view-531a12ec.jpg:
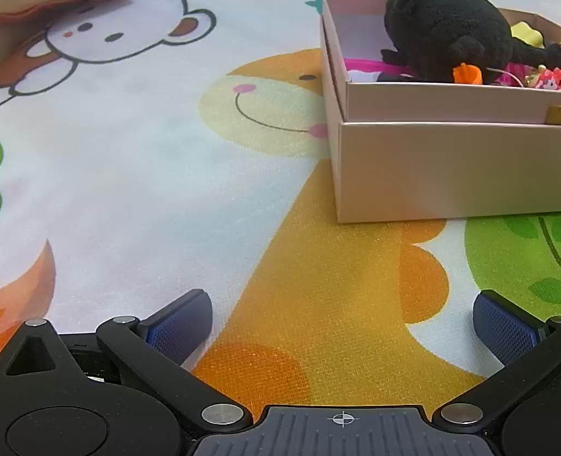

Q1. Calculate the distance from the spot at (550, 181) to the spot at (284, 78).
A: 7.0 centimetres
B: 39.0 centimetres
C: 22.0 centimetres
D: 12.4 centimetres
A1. C: 22.0 centimetres

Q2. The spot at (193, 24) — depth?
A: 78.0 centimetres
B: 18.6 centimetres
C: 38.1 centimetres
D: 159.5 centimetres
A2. C: 38.1 centimetres

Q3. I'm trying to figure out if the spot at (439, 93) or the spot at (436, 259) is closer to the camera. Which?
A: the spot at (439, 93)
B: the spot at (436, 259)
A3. A: the spot at (439, 93)

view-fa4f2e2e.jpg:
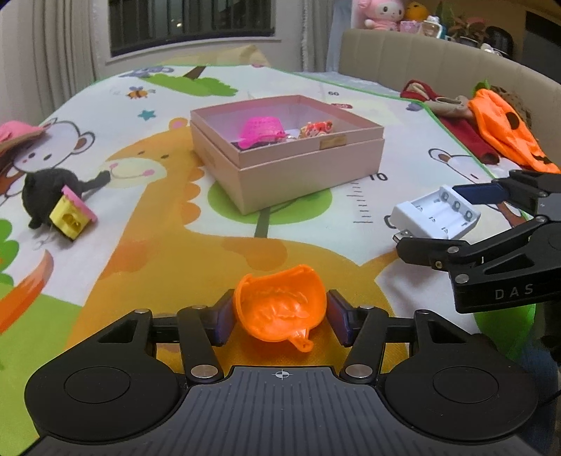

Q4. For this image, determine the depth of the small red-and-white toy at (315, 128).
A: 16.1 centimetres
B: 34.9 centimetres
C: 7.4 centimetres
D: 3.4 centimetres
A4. B: 34.9 centimetres

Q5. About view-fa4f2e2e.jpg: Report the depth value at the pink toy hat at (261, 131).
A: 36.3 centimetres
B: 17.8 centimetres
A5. A: 36.3 centimetres

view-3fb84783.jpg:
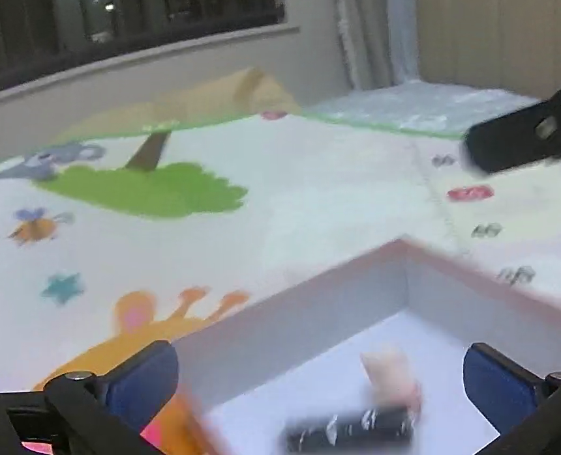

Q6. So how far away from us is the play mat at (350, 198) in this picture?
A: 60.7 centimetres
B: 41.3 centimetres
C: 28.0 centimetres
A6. A: 60.7 centimetres

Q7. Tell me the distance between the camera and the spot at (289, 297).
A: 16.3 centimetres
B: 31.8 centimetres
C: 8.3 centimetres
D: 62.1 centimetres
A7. B: 31.8 centimetres

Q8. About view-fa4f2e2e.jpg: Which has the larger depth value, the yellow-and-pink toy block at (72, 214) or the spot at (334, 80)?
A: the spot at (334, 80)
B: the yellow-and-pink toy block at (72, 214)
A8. A: the spot at (334, 80)

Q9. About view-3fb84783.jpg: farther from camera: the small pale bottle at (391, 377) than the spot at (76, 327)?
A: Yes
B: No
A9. B: No

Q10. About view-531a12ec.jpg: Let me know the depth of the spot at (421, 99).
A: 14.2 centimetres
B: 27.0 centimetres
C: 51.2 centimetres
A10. A: 14.2 centimetres

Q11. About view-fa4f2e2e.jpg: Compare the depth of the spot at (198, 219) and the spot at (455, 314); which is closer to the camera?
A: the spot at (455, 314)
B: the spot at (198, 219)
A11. A: the spot at (455, 314)

